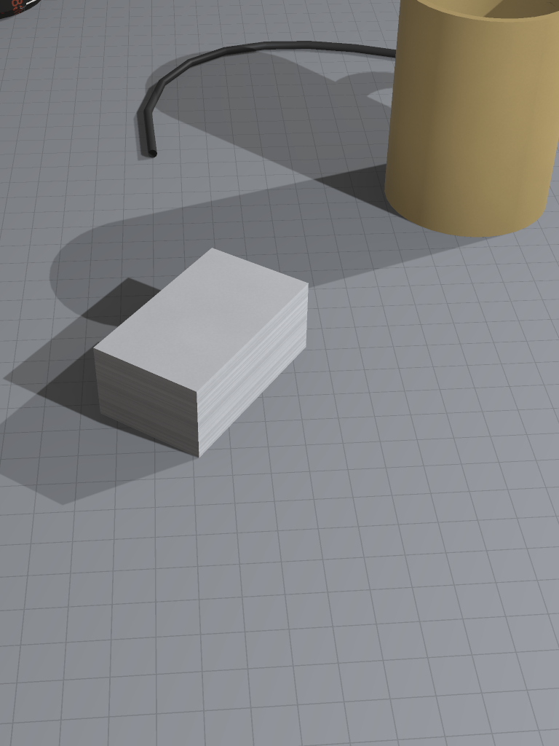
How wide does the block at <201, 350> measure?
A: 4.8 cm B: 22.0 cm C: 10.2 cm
A
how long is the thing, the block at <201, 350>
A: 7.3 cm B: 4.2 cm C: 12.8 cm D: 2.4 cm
A
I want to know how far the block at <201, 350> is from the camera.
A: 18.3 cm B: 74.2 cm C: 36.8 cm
C
